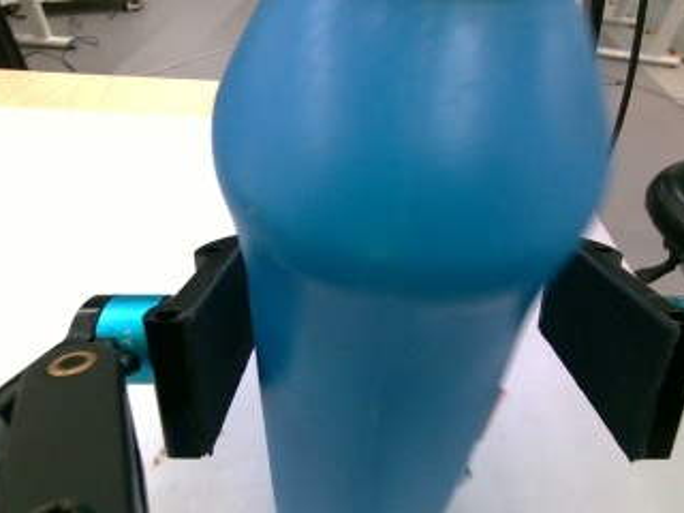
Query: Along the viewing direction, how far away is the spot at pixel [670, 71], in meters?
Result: 2.344 meters from the camera.
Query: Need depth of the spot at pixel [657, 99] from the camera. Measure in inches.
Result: Its depth is about 81.8 inches.
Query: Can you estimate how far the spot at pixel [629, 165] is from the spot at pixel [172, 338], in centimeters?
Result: Approximately 187.3 centimeters.
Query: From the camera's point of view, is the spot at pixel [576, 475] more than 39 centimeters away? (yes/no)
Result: No.
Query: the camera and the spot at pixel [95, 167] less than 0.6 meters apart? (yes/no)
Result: Yes.
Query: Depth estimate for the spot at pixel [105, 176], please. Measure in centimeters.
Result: 32.5 centimeters from the camera.
